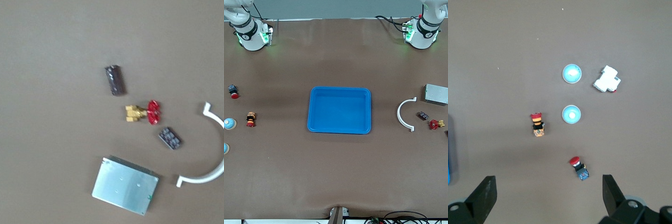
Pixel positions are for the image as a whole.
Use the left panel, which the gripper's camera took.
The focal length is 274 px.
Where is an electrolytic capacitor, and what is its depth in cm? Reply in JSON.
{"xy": [115, 80], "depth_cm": 58.7}
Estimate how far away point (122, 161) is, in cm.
63.7
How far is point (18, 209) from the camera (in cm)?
69.7
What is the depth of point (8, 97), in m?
0.641
